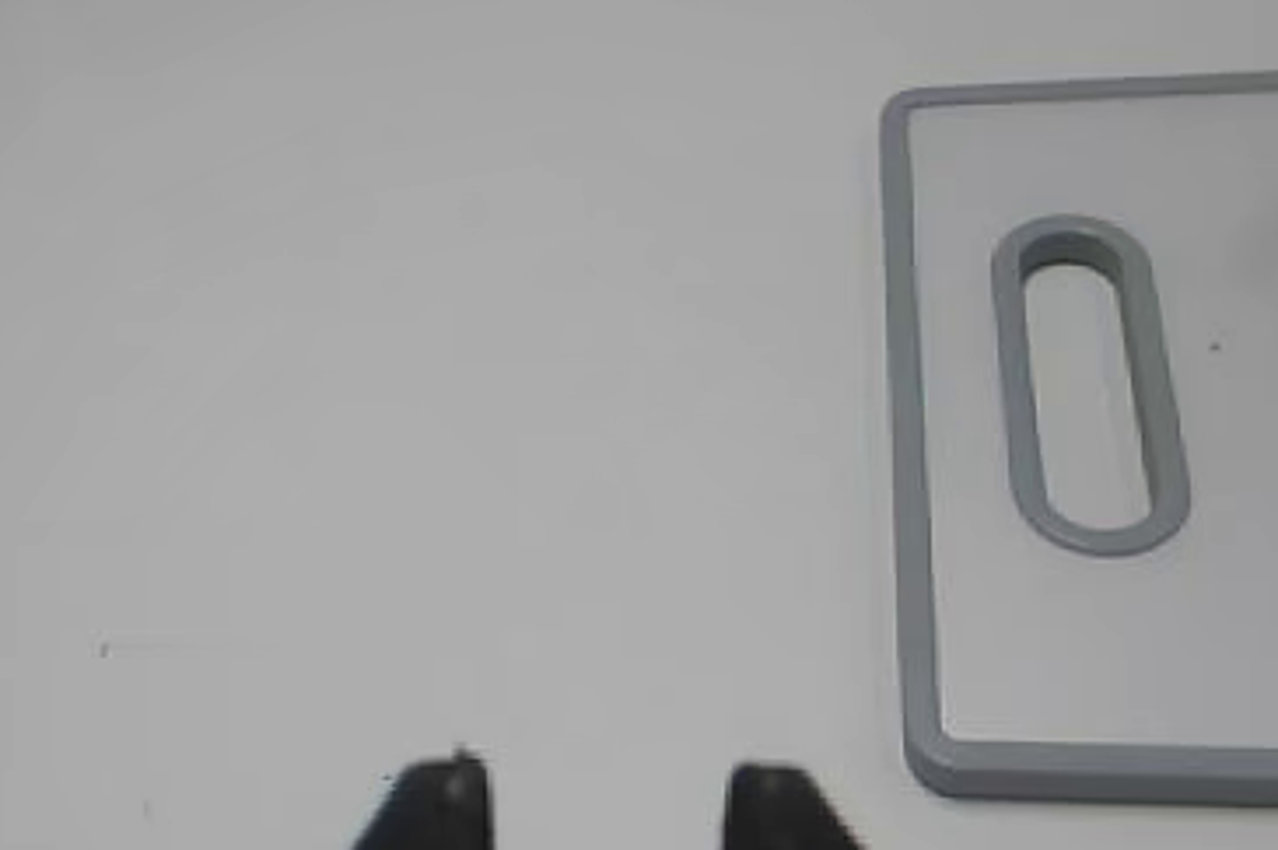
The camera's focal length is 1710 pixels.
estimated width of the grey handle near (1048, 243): 4.1 cm
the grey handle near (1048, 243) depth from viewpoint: 46.8 cm
